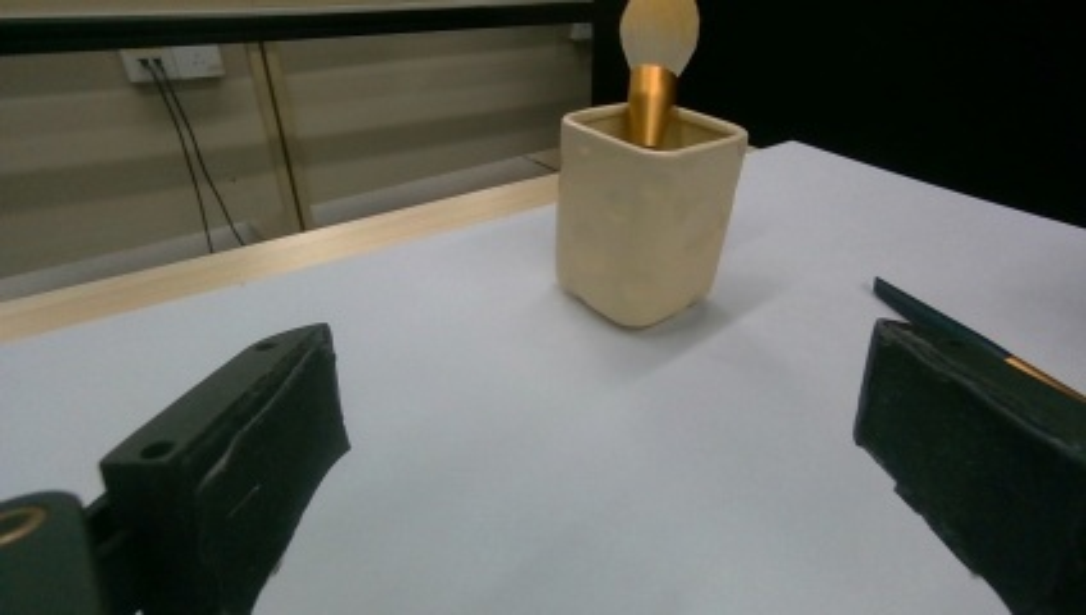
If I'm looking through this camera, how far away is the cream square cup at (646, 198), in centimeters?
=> Approximately 27.2 cm.
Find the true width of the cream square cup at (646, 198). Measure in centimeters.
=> Approximately 9.4 cm.
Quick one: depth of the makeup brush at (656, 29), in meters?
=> Approximately 0.304 m.
